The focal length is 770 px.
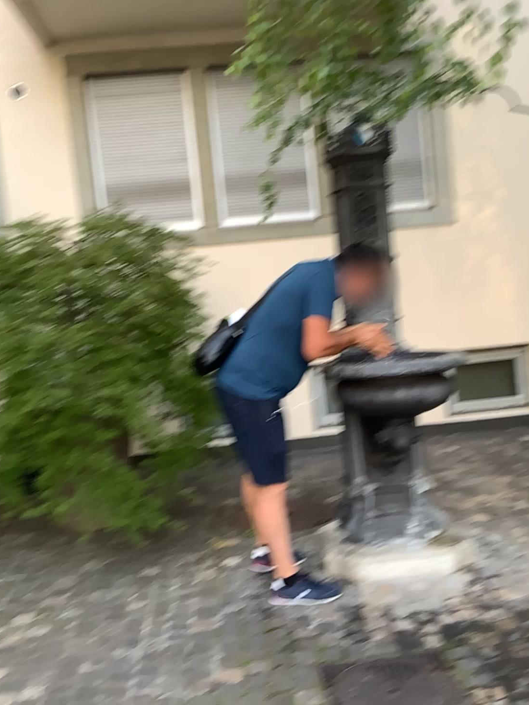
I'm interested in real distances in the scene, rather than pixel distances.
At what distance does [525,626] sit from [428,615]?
38 centimetres

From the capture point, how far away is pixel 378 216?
143 inches

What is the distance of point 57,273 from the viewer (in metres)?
4.00

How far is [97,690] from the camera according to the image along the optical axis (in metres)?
2.79

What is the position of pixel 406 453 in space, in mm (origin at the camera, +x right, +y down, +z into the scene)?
(667, 474, 3592)

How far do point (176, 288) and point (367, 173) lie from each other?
1317 mm

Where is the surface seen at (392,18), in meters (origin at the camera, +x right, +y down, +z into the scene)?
(0.49, -1.28, 2.94)

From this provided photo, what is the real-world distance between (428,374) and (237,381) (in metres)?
0.80

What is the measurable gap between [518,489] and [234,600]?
77.6 inches

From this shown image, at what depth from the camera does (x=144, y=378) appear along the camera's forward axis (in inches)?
164

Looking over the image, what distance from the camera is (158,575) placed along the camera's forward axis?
12.5ft

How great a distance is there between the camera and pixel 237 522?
4508mm

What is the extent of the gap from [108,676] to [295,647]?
2.35ft

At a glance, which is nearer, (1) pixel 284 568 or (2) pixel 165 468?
(1) pixel 284 568

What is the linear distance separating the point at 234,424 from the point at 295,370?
35cm

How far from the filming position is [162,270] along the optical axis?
4.39 metres

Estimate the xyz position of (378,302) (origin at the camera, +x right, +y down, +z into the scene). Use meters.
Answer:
(0.53, -0.23, 3.59)

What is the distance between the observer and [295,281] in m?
3.15

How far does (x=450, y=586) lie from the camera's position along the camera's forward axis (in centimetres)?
336
